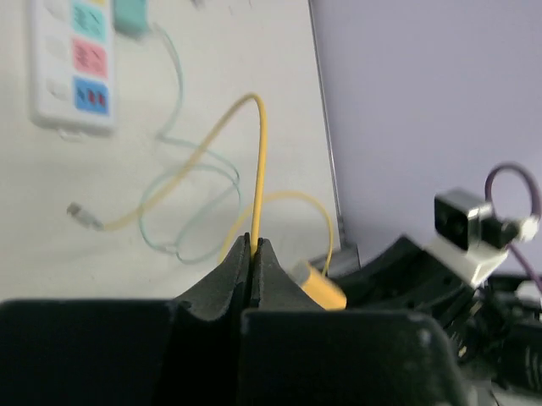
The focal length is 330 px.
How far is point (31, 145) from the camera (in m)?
0.33
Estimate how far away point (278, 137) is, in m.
0.67
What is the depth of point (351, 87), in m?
0.86
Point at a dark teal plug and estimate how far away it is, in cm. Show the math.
Location: (129, 12)
Endpoints: (114, 18), (146, 18)
Size in pixels = 146 - 114 = 32 px
True size: about 3.9 cm
Depth = focal length * true size / size in pixels = 330 * 3.9 / 32 = 40.2 cm
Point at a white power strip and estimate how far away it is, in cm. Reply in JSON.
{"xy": [72, 34], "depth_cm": 34.0}
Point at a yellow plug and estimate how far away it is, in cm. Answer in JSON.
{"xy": [318, 288], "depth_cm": 24.2}
